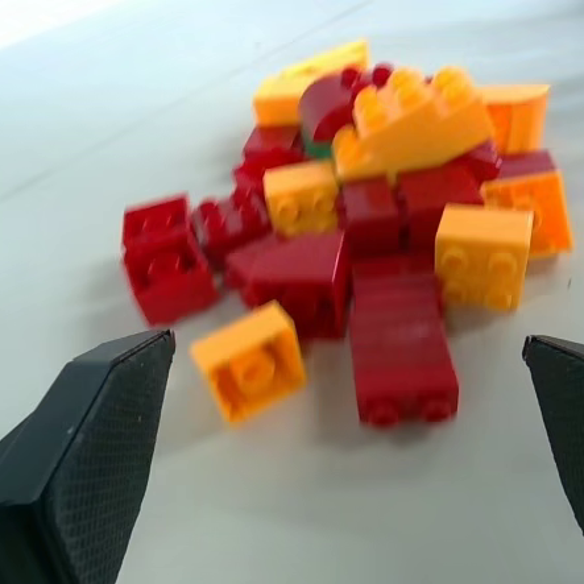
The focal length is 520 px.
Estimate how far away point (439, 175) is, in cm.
20.6
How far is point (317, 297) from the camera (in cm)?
17.3
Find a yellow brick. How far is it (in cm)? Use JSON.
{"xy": [248, 361], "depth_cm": 15.6}
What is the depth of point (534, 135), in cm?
24.6
